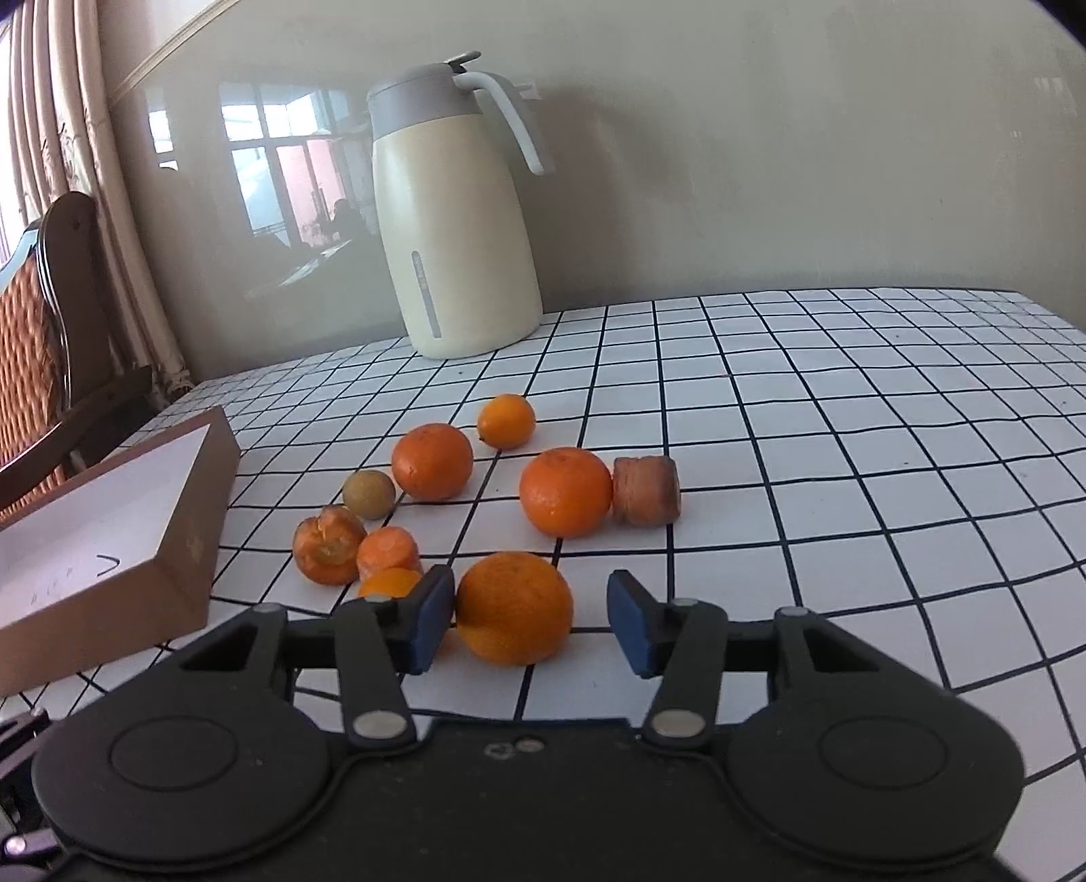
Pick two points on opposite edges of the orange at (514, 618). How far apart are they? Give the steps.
Physical span ≈ 3.8 cm
Opposite edges: (514, 551), (514, 665)
Apparent span = 665 − 551 = 114 px
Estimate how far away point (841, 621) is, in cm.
14.5
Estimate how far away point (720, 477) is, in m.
0.23
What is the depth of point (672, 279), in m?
0.50
